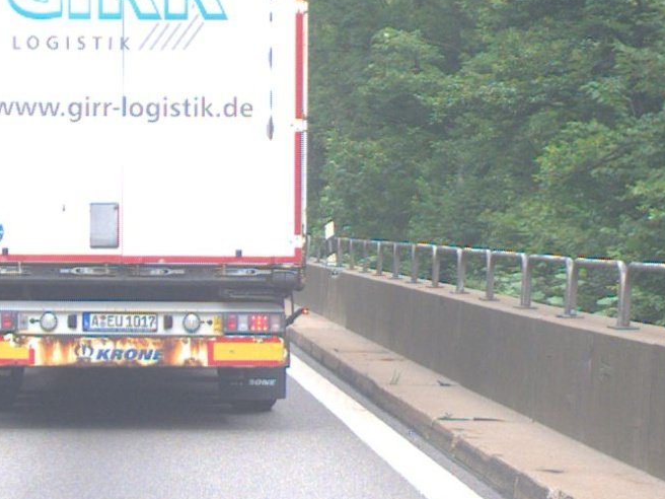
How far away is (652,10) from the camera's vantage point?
172ft

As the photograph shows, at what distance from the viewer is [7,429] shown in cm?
2384

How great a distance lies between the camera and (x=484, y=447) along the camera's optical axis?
72.8ft

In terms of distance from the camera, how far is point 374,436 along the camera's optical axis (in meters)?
23.6

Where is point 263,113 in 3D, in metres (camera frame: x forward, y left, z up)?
(23.29, 0.47, 0.91)

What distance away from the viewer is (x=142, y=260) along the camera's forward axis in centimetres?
2330

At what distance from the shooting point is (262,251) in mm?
23289

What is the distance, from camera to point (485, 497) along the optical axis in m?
18.7

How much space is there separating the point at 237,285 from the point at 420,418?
8.32 ft

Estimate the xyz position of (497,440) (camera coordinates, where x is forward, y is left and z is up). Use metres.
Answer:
(21.53, -1.01, -1.18)

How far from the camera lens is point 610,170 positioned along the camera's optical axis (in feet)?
198

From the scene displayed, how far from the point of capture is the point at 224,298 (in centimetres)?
2690

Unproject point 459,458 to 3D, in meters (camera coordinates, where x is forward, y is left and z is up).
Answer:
(21.43, -0.78, -1.28)
